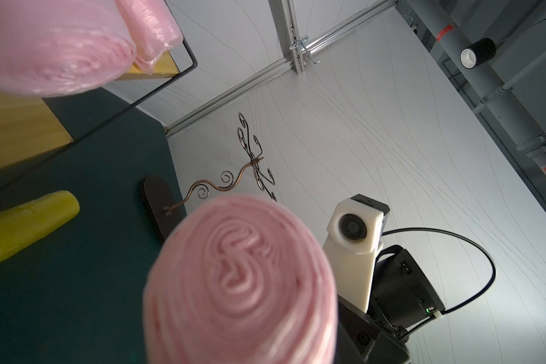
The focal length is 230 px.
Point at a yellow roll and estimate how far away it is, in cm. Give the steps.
Location: (4, 232)
Endpoints: (12, 208), (25, 247)
Apparent size = √((25 − 12)² + (247 − 208)²) = 41 px
Physical size ≈ 5.5 cm
Distance from the camera = focal length × physical size / apparent size = 230 × 5.5 / 41 = 30.9 cm
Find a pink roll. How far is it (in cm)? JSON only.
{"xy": [44, 41], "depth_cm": 7.2}
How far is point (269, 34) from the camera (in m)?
0.730
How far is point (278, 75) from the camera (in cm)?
86.5
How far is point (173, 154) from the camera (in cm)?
94.1
